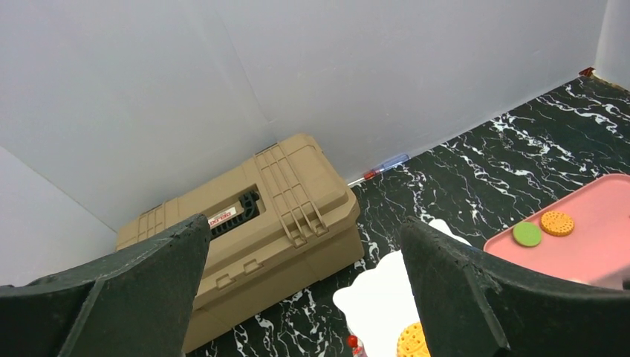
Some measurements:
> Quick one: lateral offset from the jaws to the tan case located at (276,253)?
Left 48 millimeters.
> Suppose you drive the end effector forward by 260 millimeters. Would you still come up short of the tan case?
No.
